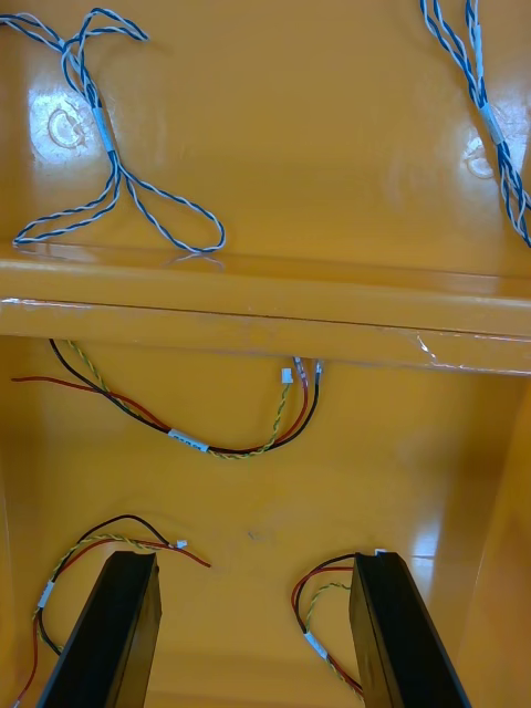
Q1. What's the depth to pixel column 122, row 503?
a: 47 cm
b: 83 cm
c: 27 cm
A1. c

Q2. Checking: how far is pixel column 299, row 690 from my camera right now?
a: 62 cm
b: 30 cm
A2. b

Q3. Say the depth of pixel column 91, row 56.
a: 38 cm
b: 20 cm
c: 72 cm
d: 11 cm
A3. b

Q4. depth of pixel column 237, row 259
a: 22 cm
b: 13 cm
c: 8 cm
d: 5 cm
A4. a

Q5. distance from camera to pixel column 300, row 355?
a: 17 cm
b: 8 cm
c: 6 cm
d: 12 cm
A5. a

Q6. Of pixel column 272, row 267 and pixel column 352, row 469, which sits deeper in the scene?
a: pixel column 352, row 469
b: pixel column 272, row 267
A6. a

